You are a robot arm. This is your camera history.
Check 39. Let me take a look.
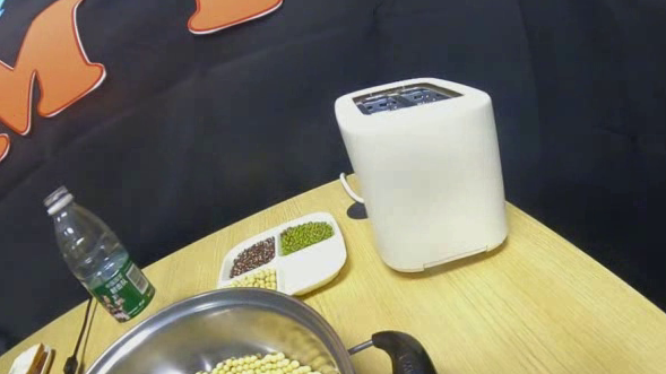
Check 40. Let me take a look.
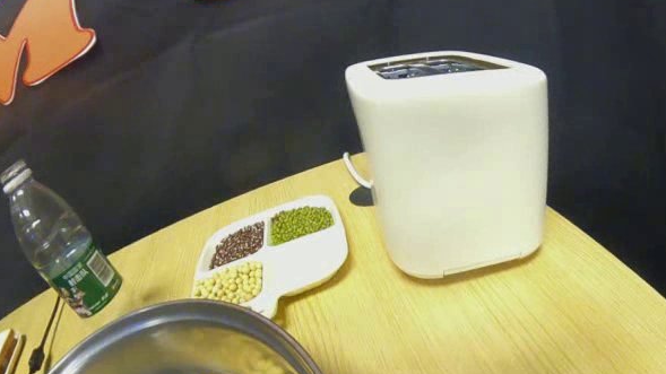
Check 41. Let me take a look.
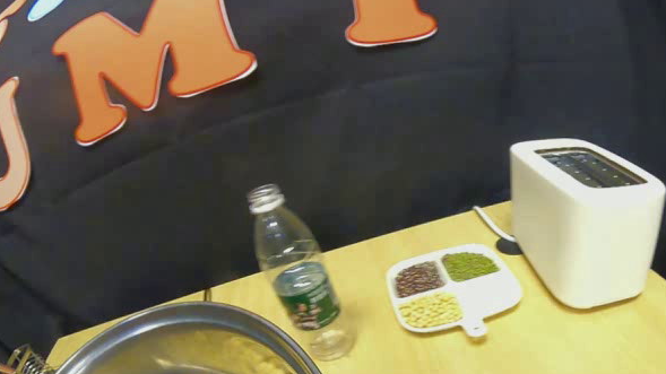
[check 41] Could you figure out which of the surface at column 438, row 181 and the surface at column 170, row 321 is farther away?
The surface at column 438, row 181.
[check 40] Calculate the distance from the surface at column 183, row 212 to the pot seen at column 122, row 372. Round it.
Approx. 38 centimetres.
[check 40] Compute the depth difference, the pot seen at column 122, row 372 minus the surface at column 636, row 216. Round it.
Approx. -28 centimetres.
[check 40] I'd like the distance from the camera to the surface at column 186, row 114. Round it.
Approx. 51 centimetres.
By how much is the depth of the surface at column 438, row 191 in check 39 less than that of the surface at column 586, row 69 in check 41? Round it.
32 centimetres.
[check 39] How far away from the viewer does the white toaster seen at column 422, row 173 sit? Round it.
Approx. 25 centimetres.
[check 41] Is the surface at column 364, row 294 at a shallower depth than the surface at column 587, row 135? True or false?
True.
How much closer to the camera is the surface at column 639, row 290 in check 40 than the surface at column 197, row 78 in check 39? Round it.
38 centimetres.
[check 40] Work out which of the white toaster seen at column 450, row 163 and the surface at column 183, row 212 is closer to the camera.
The white toaster seen at column 450, row 163.
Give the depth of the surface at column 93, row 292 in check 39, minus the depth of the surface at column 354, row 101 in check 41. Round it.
-31 centimetres.
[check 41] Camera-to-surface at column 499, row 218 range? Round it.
Approx. 54 centimetres.
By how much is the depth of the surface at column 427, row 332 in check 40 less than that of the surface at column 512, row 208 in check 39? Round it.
14 centimetres.
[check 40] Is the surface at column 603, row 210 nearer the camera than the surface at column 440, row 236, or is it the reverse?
The surface at column 440, row 236.
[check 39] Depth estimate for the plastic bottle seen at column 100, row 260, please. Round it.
Approx. 28 centimetres.
